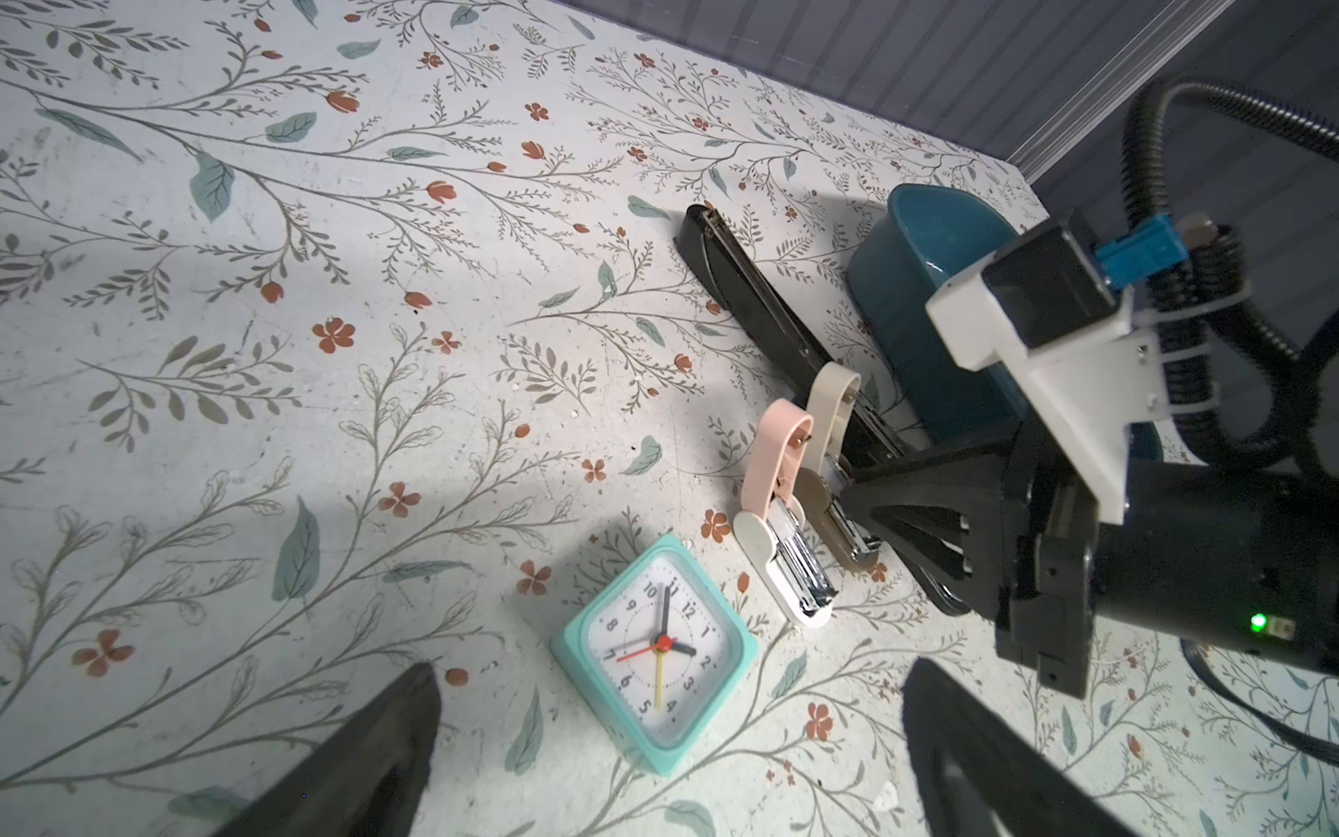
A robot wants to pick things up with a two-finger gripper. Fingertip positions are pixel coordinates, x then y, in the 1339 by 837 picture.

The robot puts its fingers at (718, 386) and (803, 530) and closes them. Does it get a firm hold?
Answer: Yes

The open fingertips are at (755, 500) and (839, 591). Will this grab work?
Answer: No

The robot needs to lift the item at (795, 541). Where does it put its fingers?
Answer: [[718, 402], [813, 505]]

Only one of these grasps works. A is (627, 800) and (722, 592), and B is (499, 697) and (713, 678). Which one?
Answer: A

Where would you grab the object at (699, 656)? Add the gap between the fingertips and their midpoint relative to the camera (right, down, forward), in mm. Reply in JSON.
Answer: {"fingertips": [[580, 565], [715, 728]], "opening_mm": 84, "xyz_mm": [-10, 90, 199]}

